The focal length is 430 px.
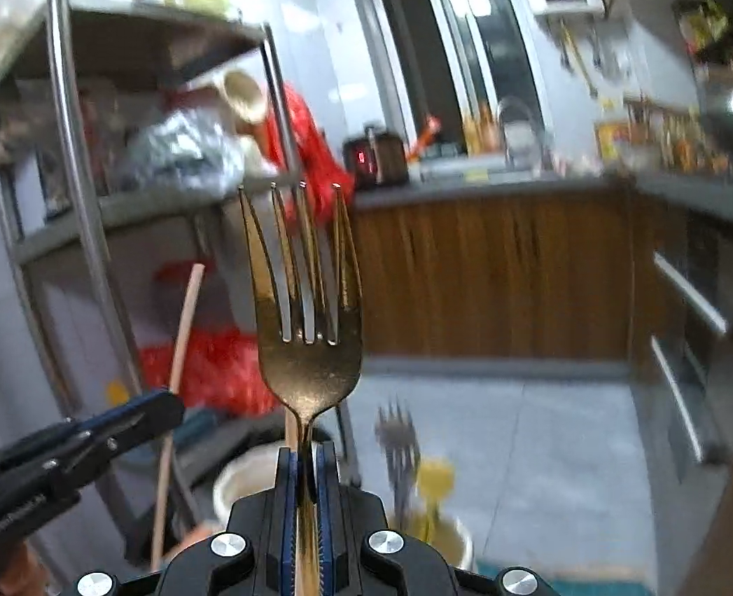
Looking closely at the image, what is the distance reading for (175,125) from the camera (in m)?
0.642

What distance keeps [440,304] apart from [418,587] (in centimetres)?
165.0

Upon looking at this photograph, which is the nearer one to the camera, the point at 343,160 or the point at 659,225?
the point at 659,225

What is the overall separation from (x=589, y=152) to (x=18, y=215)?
6.793 ft

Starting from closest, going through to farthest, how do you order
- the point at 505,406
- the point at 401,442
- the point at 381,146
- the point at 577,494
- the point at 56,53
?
the point at 401,442 → the point at 56,53 → the point at 577,494 → the point at 505,406 → the point at 381,146

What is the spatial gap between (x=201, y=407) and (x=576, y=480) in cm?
101.0

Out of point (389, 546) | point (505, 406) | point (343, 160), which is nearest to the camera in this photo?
point (389, 546)

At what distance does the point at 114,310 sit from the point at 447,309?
4.381ft

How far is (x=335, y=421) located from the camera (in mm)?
1631

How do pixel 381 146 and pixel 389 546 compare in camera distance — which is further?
pixel 381 146

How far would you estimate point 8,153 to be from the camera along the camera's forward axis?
0.547 meters

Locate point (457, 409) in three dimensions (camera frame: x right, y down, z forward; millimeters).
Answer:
(343, 401, 1535)

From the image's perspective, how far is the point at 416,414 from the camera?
1.543m

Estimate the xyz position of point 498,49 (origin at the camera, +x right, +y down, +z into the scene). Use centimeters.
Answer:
(70.2, -127.7, 187.2)

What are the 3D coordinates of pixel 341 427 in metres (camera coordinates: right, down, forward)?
(-0.062, 0.344, 1.115)

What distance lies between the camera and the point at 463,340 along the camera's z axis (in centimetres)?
168.7

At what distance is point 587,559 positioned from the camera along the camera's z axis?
0.772 m

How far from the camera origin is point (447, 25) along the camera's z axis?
6.306 ft

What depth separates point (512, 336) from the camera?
1.599m

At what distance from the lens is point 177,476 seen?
0.592 metres

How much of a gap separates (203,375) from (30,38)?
692 mm

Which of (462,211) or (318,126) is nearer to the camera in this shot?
(462,211)

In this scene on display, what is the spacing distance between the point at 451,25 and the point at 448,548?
235.7 centimetres
